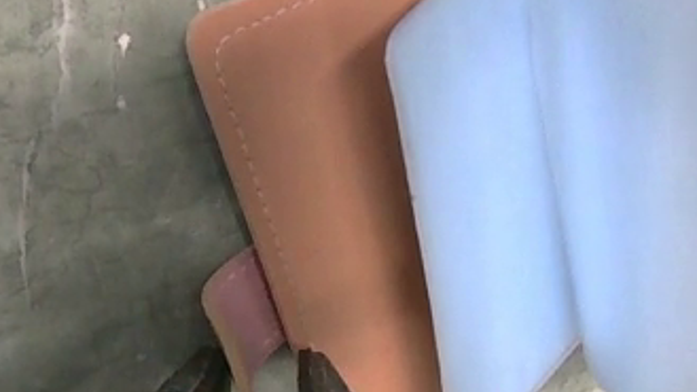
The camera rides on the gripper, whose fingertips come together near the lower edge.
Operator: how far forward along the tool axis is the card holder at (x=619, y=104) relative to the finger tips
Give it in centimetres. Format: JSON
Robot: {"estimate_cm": 3.2}
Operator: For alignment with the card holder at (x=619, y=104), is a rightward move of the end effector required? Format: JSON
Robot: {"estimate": true}
